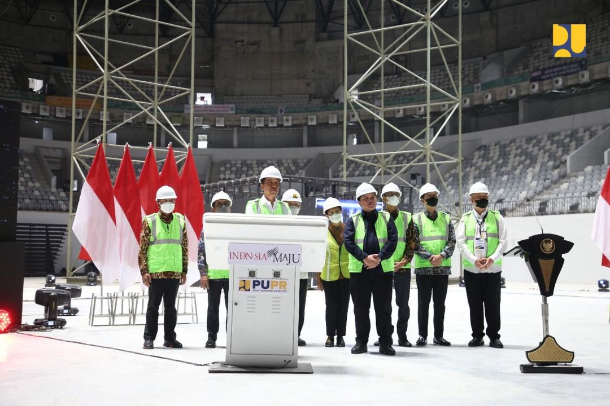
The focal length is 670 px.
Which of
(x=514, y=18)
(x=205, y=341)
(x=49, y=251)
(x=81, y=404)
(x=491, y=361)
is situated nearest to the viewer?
(x=81, y=404)

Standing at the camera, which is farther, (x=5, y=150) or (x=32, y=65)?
(x=32, y=65)

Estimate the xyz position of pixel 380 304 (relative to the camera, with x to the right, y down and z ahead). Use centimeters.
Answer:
(71, 95, 632)

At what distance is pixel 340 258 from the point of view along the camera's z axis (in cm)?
727

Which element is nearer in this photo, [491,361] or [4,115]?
[491,361]

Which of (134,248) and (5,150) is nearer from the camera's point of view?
(5,150)

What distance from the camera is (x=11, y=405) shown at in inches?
154

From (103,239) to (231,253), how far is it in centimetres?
504

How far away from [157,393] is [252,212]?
110 inches

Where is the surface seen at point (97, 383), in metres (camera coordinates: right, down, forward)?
(-1.43, 1.24, 4.62)

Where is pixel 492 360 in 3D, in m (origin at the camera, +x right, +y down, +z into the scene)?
(1.65, 1.39, 5.93)

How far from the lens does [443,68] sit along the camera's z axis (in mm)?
38031

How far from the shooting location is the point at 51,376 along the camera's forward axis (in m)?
4.86

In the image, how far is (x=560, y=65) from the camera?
31484mm

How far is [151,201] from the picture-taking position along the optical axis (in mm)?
10992

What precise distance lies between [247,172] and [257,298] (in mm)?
33165

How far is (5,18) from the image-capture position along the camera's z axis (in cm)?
3722

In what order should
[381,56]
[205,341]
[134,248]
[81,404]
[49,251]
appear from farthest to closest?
[49,251] > [381,56] > [134,248] > [205,341] > [81,404]

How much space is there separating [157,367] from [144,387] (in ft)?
2.85

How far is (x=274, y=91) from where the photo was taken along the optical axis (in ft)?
134

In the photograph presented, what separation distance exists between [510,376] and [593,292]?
47.4 feet

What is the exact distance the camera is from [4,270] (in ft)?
25.1

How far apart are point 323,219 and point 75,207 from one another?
31.6 m
